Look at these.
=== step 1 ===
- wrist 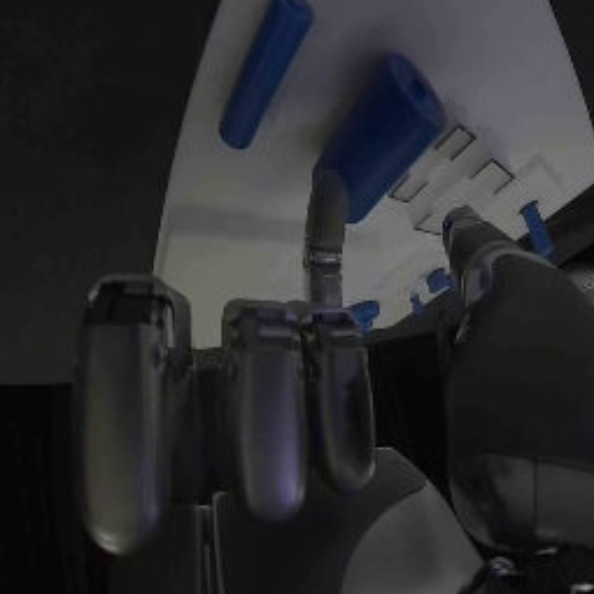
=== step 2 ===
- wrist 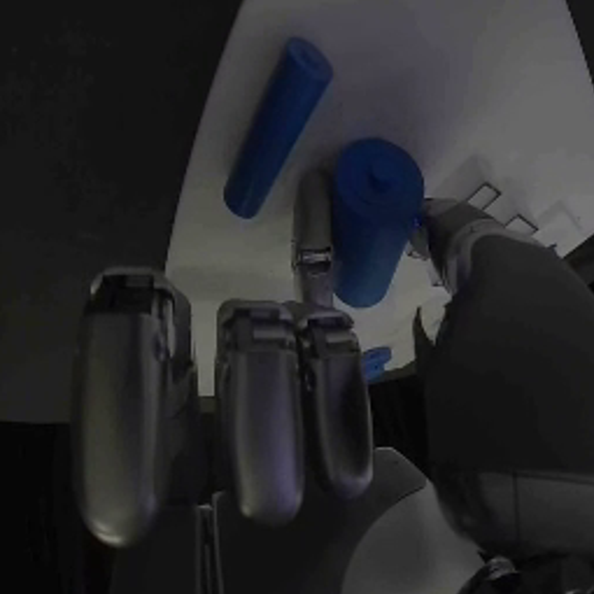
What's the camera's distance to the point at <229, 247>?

0.147 meters

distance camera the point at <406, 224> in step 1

0.231 meters

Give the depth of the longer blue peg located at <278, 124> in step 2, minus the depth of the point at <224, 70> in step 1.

-0.026 meters

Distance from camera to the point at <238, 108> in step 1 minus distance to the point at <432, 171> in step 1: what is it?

-0.054 meters

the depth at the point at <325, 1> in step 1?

0.088 meters

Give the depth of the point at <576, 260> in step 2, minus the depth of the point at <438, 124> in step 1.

0.201 meters

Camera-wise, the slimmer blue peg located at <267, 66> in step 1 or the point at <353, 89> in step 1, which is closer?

The slimmer blue peg located at <267, 66> in step 1

